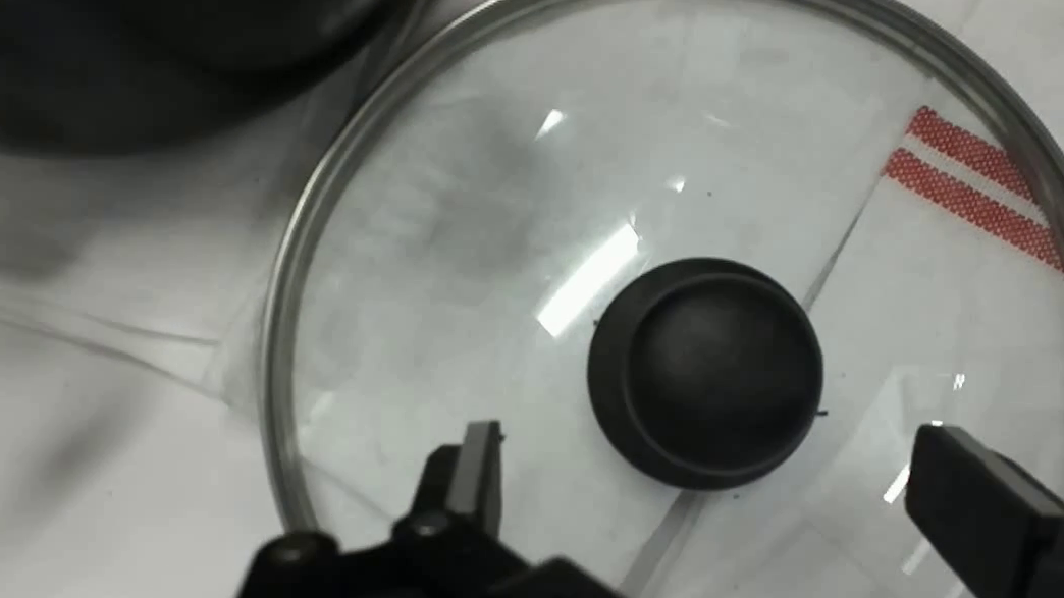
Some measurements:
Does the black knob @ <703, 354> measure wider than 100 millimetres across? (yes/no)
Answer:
No
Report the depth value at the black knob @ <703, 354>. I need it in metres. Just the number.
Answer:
0.195
